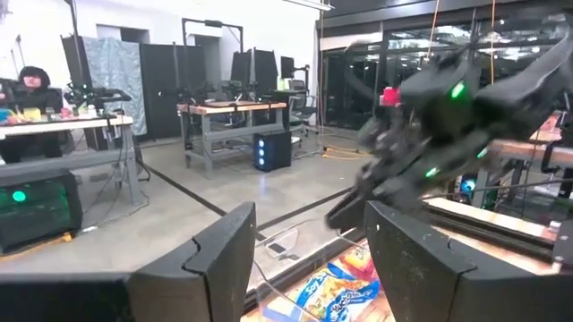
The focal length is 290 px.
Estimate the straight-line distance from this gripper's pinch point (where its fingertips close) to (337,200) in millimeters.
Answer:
2918

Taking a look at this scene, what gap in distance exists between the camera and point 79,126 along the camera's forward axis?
2.349 metres

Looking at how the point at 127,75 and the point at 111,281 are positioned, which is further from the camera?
the point at 127,75

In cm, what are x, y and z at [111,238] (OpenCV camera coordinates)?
(-138.9, 58.6, 225.7)

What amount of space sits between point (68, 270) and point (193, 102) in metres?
2.265

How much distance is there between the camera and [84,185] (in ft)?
10.552

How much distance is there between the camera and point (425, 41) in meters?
4.391

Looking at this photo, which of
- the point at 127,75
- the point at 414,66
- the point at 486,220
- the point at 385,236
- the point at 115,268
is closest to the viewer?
the point at 385,236

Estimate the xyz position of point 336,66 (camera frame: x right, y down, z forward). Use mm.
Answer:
(889, -1808, 5382)

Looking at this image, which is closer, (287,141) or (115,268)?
(115,268)

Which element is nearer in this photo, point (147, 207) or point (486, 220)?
point (486, 220)

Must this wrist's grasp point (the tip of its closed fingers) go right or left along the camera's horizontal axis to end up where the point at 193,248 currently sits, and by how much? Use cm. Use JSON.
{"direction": "left", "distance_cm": 3.2}

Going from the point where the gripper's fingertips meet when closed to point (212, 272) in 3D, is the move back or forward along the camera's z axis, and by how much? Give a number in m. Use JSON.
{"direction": "back", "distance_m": 0.050}

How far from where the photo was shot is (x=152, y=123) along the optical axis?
4.556m

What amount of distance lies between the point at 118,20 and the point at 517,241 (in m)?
5.153

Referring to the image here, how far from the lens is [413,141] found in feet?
1.062

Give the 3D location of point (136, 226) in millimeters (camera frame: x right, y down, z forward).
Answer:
(-1292, 536, 2452)

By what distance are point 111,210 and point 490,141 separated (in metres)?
3.107

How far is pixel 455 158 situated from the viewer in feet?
1.045

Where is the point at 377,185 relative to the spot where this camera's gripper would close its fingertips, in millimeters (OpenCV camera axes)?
(91, 6, 219)

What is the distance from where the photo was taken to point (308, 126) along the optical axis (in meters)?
5.460

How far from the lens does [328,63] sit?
5456 millimetres

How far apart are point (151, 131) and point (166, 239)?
283.4 centimetres

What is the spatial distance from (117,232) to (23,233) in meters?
0.607

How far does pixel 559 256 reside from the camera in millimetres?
540

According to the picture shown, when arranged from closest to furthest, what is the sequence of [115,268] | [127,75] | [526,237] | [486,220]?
[526,237] < [486,220] < [115,268] < [127,75]

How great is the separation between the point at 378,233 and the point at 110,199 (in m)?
3.460
